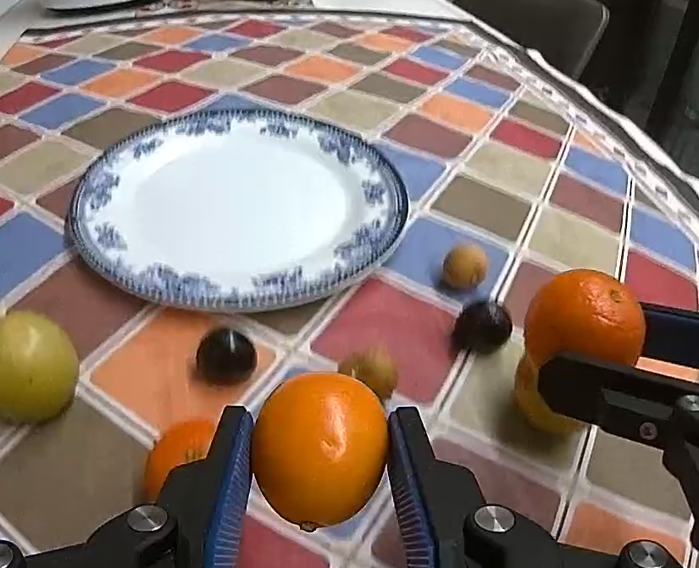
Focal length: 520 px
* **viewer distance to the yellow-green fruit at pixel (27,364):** 18 cm
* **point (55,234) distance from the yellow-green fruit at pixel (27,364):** 14 cm
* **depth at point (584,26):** 70 cm
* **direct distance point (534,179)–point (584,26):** 48 cm
